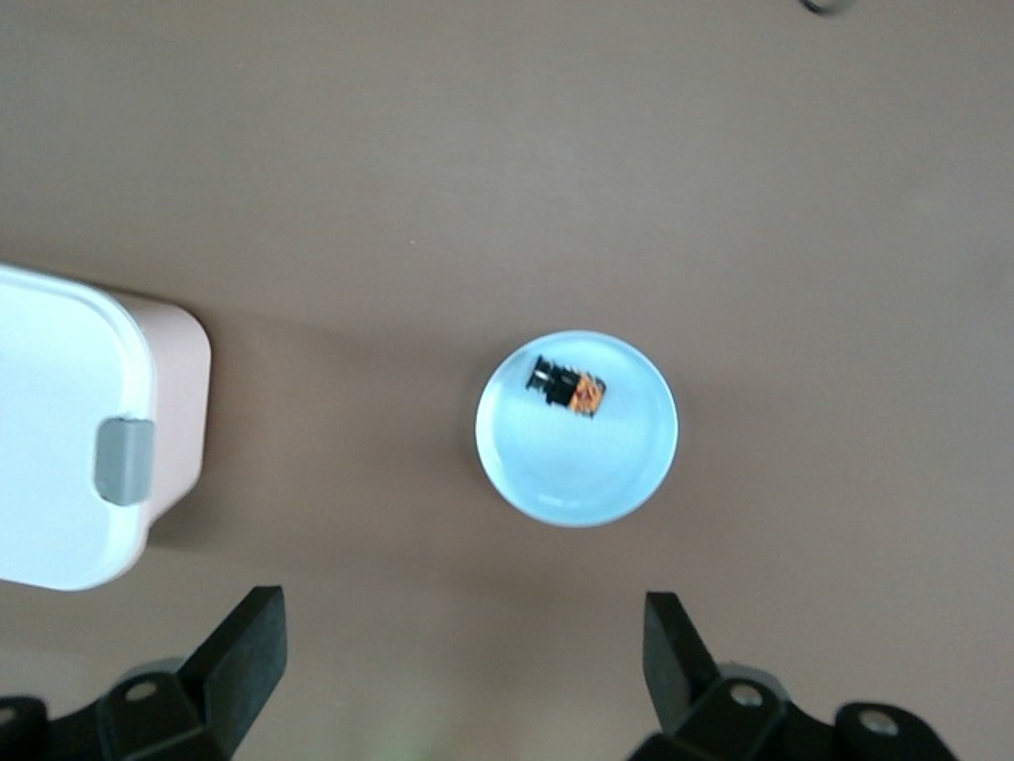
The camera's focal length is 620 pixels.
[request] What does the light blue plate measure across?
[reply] About 18.6 cm, judging by the image.
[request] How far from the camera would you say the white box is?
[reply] Its depth is about 42.5 cm.
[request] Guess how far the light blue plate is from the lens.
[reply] I'd estimate 58.4 cm.
